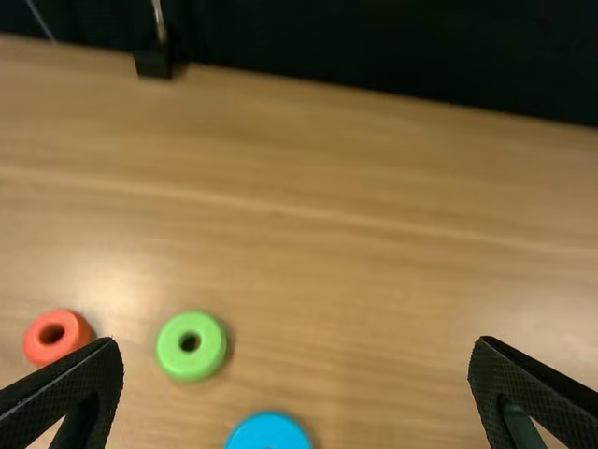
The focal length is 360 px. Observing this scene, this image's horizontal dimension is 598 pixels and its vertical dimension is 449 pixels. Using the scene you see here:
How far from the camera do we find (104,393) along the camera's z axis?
0.087m

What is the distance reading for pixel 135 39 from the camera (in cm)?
57.5

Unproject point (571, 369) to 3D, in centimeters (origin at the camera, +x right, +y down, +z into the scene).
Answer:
(24.3, 12.6, 31.3)

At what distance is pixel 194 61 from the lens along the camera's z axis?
615 millimetres

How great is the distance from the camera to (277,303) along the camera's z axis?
0.321 metres

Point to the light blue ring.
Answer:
[268,431]

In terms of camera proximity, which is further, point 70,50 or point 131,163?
point 70,50

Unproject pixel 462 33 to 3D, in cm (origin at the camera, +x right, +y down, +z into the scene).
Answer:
(24.8, -28.2, 52.4)

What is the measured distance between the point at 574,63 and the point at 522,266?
0.376 metres

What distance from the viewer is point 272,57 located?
0.593 meters

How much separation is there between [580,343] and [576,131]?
1.132ft

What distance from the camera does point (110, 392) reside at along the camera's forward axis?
90 mm

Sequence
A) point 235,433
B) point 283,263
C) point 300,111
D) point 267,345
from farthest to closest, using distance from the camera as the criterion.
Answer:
1. point 300,111
2. point 283,263
3. point 267,345
4. point 235,433

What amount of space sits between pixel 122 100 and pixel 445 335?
0.455 meters

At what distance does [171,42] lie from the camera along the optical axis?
48.5 cm

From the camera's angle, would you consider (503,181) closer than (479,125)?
Yes

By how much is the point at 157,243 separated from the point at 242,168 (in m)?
0.127

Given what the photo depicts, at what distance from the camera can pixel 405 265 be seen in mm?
358
